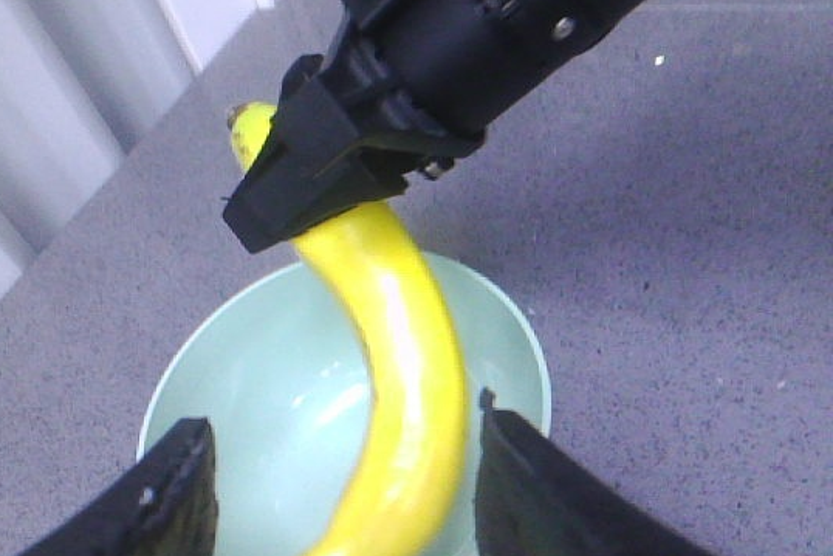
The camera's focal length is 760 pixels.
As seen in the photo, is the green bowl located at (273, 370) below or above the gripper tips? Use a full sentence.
The green bowl located at (273, 370) appears above the gripper tips in the photo.
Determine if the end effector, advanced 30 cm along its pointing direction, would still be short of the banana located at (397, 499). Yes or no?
no
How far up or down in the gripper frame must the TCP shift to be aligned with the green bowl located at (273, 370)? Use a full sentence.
The TCP, moving up or down in the gripper's own frame to center on the green bowl located at (273, 370), needs to go 12.5 cm down.
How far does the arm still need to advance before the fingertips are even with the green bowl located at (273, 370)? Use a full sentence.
Measured along the approach axis, the fingertips are short of the green bowl located at (273, 370) by 29.2 cm.
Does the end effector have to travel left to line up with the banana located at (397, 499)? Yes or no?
no
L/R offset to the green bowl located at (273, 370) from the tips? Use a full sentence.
The left/right gap between the gripper fingers and the green bowl located at (273, 370) measures 3.3 cm left.
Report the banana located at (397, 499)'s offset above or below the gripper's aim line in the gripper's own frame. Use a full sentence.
The gripper's vertical error to the banana located at (397, 499), expressed in its own frame, is 11.3 cm down.
